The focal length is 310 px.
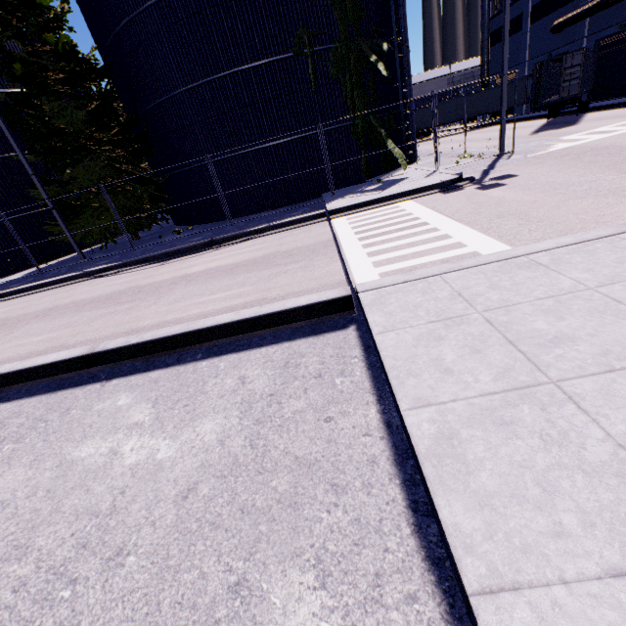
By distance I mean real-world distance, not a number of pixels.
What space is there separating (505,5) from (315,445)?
57.7ft

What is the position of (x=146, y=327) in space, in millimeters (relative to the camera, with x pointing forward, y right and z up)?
(6508, -3467, -295)

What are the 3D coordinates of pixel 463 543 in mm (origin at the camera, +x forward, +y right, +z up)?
(1757, 843, -1293)

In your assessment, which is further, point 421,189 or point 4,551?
point 421,189

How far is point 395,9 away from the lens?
1590cm

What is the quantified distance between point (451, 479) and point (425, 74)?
84385mm

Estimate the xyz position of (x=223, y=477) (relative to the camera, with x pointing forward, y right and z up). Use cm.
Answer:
(302, -86, -159)

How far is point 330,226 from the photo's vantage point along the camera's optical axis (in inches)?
451

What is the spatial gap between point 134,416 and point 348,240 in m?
6.47

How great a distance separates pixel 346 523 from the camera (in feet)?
7.75

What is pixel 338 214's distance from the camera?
1158 centimetres

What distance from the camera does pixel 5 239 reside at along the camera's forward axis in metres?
18.6

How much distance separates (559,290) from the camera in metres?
3.66

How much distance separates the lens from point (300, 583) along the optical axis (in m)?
2.02

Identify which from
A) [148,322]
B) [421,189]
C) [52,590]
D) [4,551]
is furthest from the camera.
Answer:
[421,189]

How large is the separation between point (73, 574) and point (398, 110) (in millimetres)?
20967

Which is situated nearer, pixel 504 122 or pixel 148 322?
pixel 148 322

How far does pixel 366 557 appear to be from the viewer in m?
2.12

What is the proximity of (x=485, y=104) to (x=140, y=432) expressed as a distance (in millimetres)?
44432

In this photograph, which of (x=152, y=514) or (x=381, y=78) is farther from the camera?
(x=381, y=78)

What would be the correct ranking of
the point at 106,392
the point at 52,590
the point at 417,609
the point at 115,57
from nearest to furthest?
the point at 417,609
the point at 52,590
the point at 106,392
the point at 115,57

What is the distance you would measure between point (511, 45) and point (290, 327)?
1941 inches

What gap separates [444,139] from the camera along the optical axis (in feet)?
111
